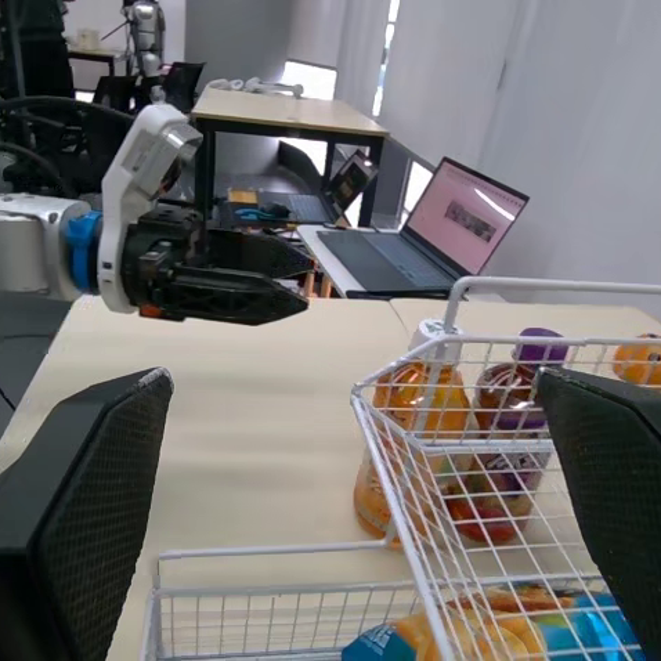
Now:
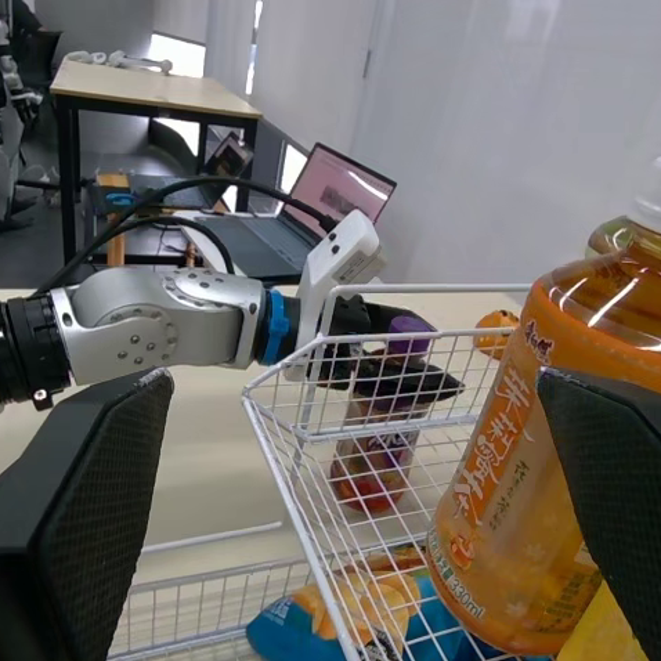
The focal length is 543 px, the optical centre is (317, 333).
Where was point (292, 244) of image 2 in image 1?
[413, 260]
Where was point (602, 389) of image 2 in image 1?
on the gripper
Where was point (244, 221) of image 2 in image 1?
[365, 236]
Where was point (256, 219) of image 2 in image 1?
[378, 234]
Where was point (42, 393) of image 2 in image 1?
hidden
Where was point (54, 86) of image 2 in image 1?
[195, 110]
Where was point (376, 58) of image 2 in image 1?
[511, 69]
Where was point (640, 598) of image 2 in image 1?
on the gripper
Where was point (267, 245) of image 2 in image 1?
[388, 260]
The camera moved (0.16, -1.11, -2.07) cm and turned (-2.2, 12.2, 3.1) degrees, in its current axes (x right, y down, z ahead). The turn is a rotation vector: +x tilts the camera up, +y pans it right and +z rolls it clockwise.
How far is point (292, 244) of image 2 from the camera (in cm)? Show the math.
Same point in image 1: (413, 260)
Lens distortion: small
Corrected for the turn = (413, 260) rotated by (2.2, -12.2, -3.1) degrees = (292, 238)
Disparity in y = 238 - 244 = -6 px, too small to triangulate
Estimated depth ≈ 118.6 cm
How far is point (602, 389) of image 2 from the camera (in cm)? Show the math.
Same point in image 1: it moves with the camera, so can't triangulate
Estimated depth ≈ 8.4 cm
